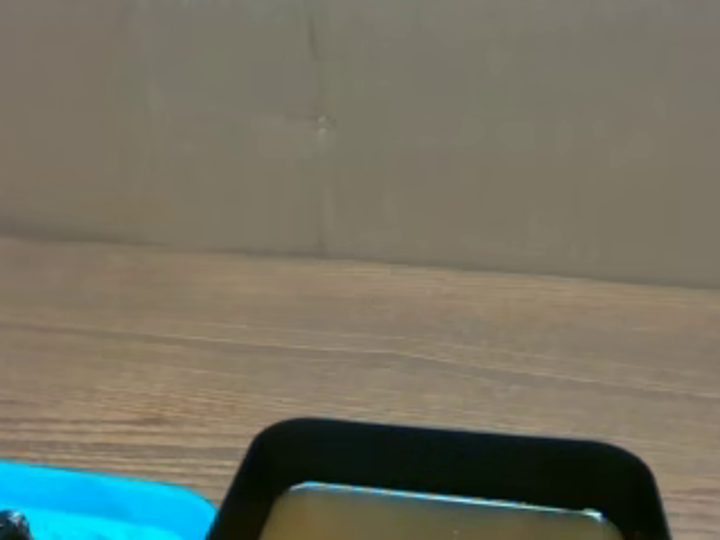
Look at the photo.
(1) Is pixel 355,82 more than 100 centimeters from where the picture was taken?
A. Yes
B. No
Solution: B
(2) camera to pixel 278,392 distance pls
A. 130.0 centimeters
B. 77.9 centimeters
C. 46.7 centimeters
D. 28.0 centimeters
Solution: C
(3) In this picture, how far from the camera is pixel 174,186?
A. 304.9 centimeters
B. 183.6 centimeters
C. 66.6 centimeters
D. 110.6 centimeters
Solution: C
